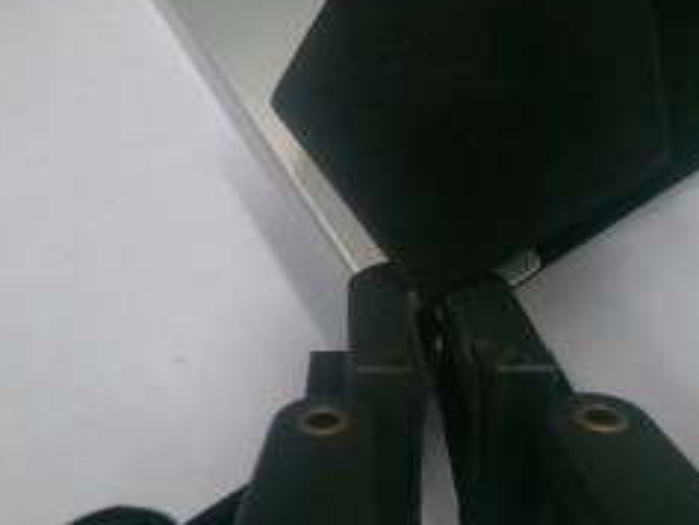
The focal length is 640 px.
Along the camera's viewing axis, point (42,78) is 0.143 metres out.
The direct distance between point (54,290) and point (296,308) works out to 0.047 metres.
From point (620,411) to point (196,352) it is 0.074 metres.
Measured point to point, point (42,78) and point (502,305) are 0.115 metres apart.
